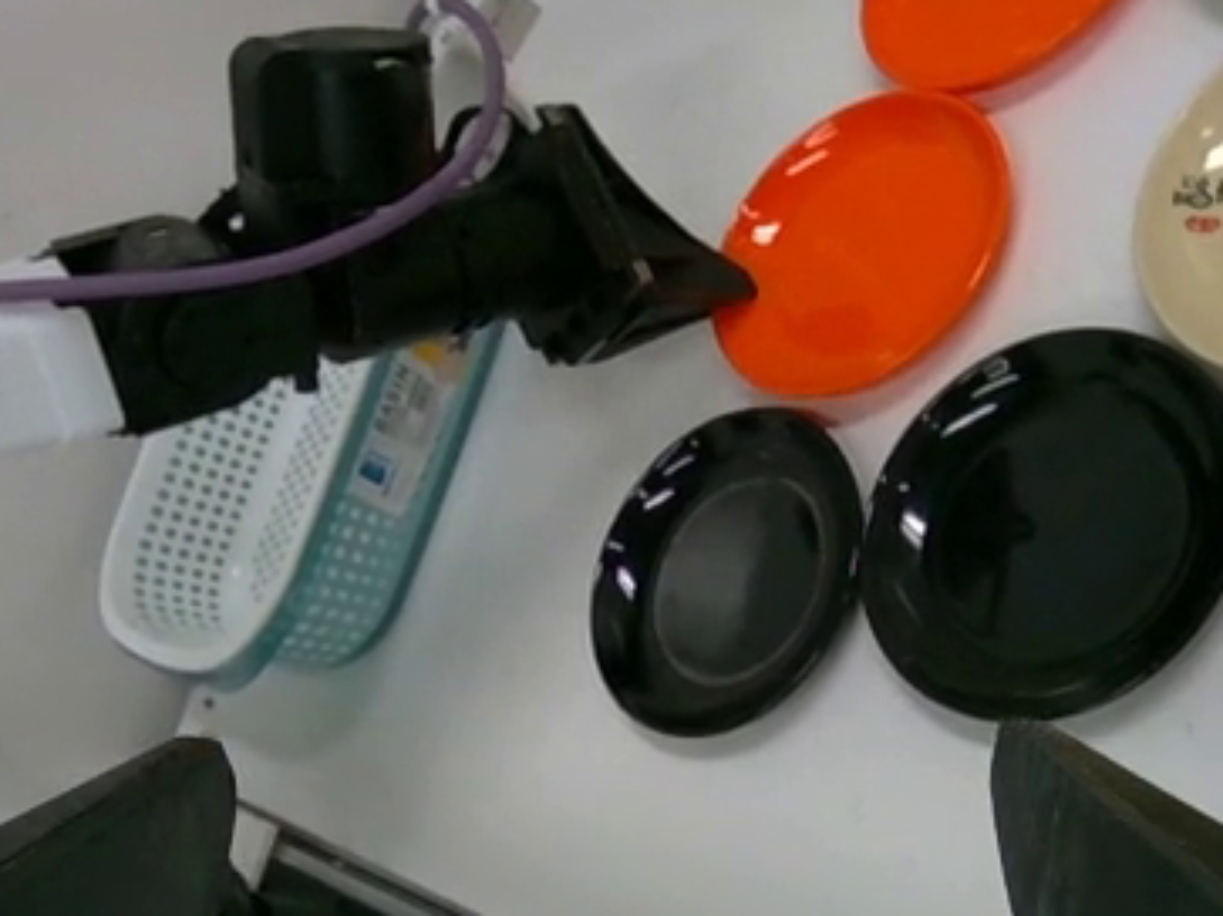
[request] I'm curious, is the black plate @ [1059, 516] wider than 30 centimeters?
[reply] no
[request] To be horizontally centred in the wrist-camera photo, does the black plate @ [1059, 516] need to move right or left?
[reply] left
